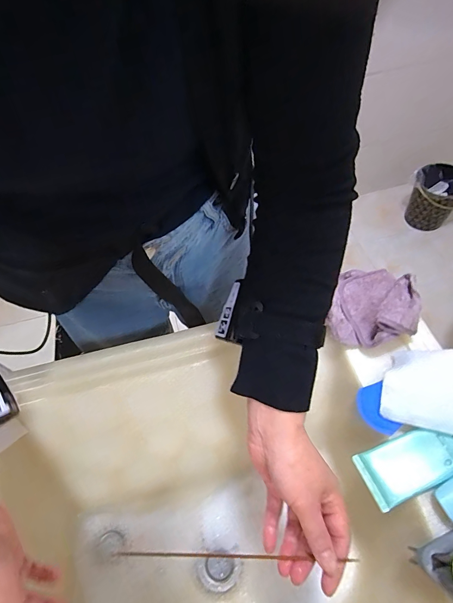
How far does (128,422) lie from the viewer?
465mm

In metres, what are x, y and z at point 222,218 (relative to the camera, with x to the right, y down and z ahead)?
(-0.006, -0.104, 0.437)

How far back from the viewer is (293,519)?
1.091 ft

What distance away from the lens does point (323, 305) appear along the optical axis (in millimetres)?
314

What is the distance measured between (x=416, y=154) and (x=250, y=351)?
1.59 m

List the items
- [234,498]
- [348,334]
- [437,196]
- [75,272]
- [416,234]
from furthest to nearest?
1. [416,234]
2. [437,196]
3. [234,498]
4. [348,334]
5. [75,272]

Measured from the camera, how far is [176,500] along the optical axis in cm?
51.1

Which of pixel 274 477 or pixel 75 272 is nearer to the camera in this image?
pixel 274 477

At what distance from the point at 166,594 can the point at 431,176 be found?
1757 millimetres

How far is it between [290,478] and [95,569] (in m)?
0.36

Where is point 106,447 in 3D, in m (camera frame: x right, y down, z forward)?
(-0.162, 0.199, 0.458)

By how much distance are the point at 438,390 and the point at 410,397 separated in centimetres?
3.1

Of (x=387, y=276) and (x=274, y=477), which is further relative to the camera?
(x=387, y=276)

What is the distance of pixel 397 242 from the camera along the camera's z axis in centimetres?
165.9

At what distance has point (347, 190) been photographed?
303mm

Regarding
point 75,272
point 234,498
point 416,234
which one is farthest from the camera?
point 416,234

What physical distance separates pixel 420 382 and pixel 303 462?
0.658 ft

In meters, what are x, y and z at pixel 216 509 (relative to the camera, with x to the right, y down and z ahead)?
(-0.015, 0.309, 0.497)

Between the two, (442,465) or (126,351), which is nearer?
(442,465)

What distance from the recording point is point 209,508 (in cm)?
49.9

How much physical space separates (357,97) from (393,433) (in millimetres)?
350

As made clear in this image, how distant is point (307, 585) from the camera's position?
0.43 meters

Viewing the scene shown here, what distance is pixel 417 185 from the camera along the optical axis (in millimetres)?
1535
